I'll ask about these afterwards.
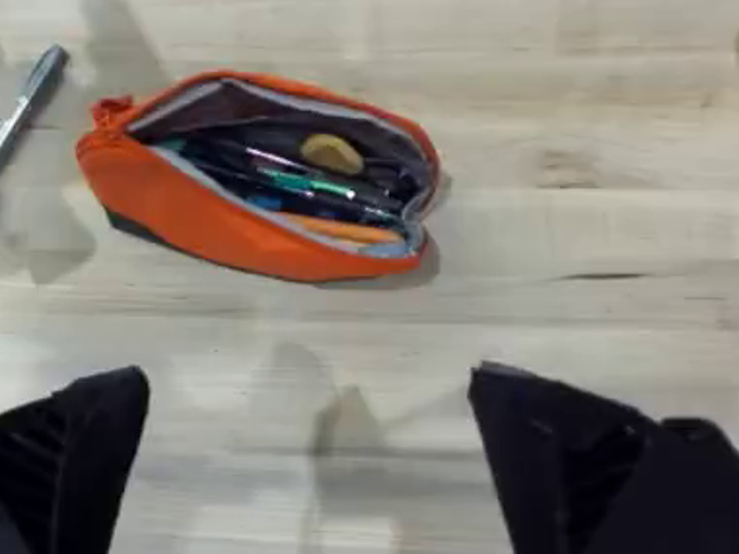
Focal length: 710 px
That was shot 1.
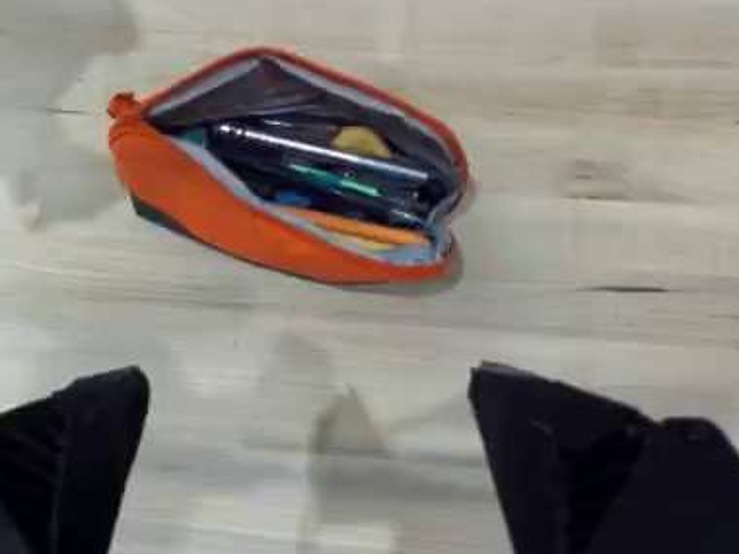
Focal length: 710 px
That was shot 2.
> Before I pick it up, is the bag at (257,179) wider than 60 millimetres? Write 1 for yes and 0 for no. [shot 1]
1
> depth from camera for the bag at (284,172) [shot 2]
452 millimetres
